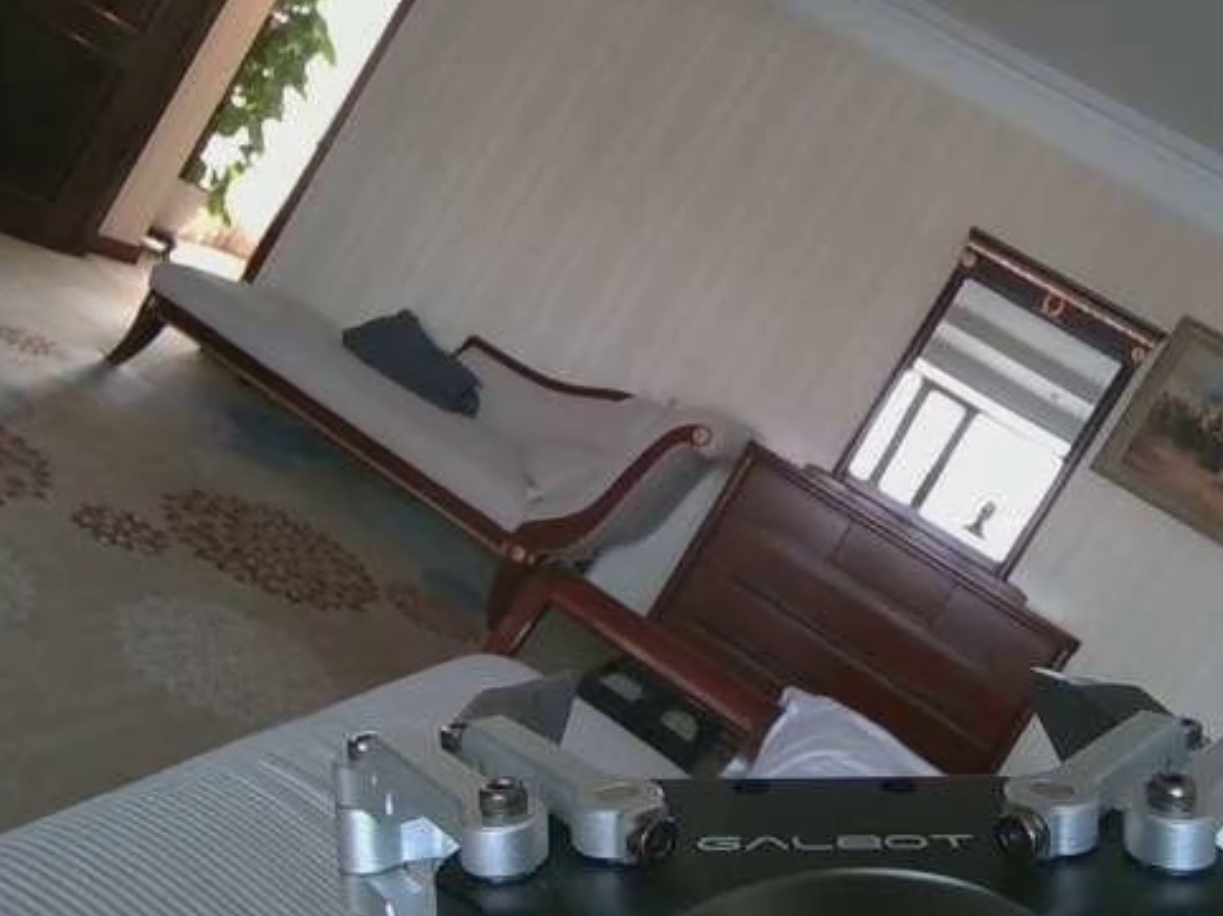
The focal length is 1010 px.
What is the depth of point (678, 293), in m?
3.594
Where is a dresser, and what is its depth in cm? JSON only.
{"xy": [805, 587], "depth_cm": 302.3}
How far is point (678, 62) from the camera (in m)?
3.616
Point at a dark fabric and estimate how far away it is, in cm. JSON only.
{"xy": [394, 346], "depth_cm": 338.6}
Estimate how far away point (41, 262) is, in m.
3.704
